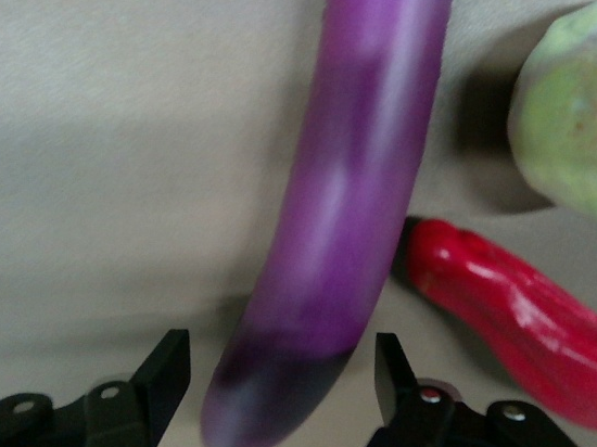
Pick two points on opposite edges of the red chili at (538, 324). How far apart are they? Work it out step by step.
True size ~ 3.6 cm
Edges: (509, 370), (561, 288)
Apparent size = sqrt((561 - 509)**2 + (370 - 288)**2) = 97 px
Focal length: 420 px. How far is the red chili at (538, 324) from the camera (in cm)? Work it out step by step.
Distance from the camera = focal length * true size / apparent size = 420 * 3.6 / 97 = 15.6 cm
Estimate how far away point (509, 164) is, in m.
0.157
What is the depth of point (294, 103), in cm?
14.7
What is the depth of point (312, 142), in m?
0.122
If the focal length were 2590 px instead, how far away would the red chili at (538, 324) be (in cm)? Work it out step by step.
Distance from the camera = focal length * true size / apparent size = 2590 * 3.6 / 97 = 96.1 cm
